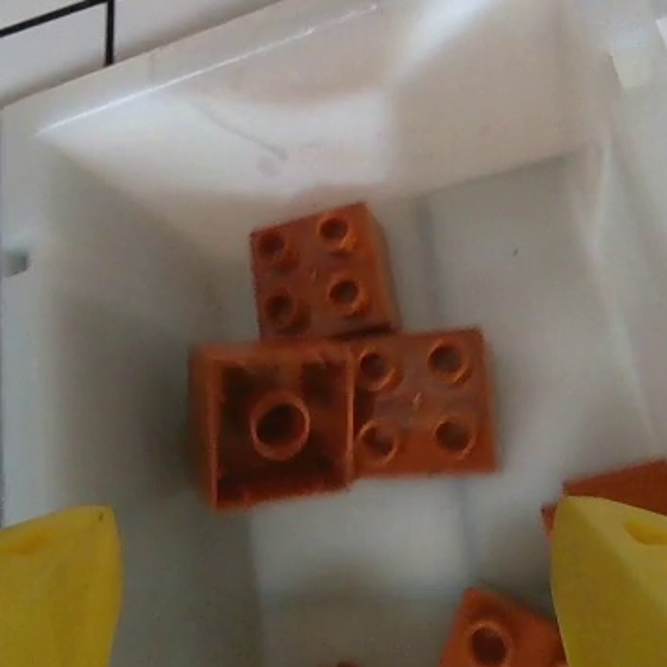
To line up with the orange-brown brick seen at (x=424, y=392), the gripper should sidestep right.
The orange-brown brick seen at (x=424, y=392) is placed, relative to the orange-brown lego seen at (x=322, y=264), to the right in this shot.
